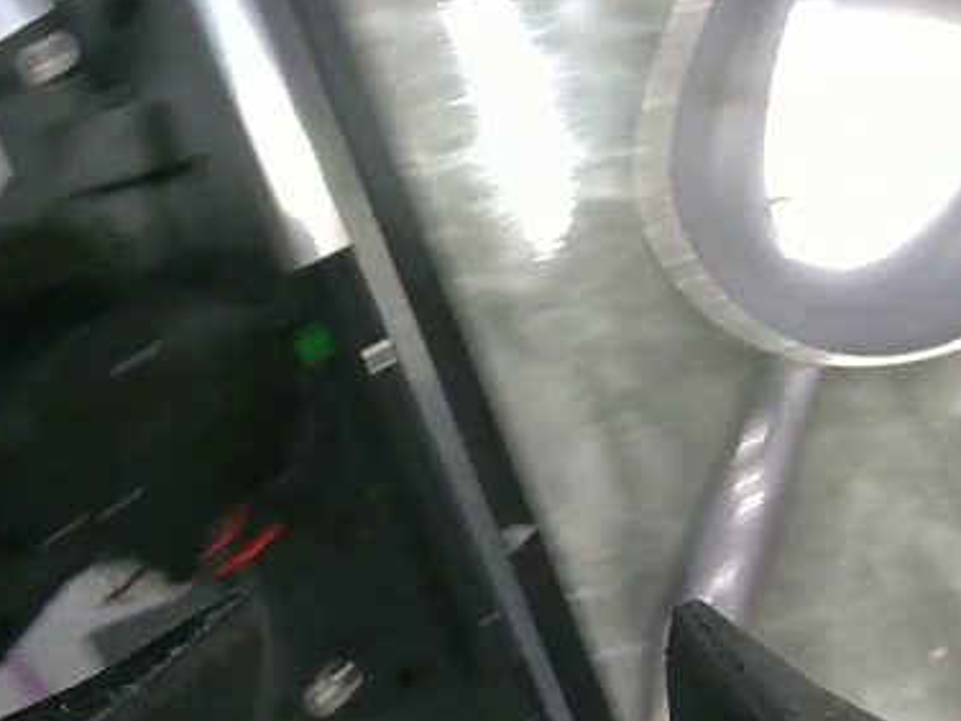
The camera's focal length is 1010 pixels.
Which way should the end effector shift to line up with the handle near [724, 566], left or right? right
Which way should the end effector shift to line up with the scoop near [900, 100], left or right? right
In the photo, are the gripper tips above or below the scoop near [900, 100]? Below
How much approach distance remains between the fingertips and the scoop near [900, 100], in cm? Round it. 12
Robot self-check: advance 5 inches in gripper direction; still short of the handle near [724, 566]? No
